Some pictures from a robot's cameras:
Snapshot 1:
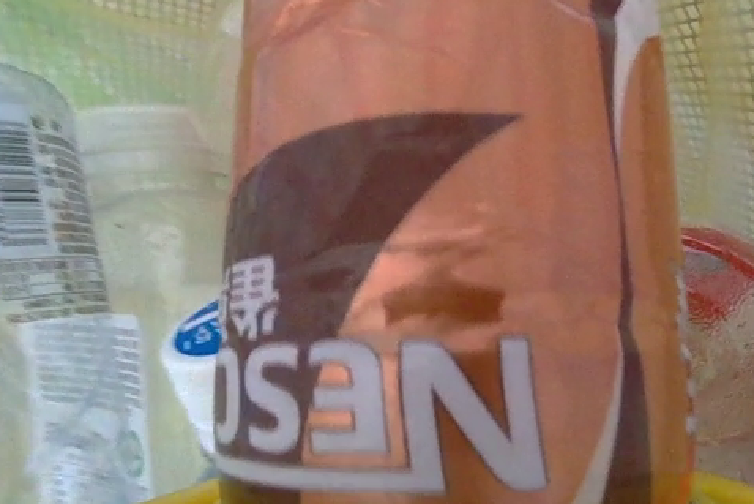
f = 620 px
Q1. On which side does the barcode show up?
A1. left

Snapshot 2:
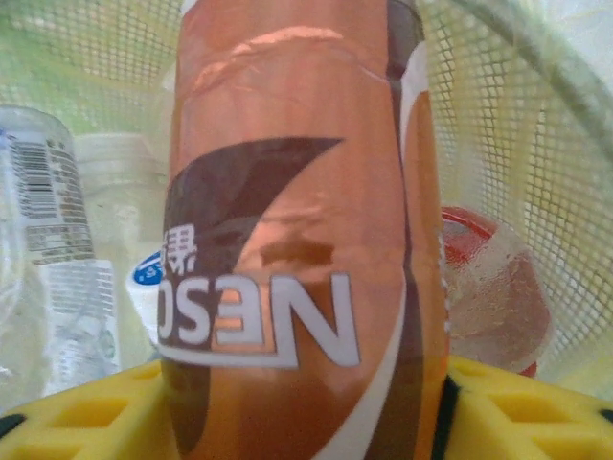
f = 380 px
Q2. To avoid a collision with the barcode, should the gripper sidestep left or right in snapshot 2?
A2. right

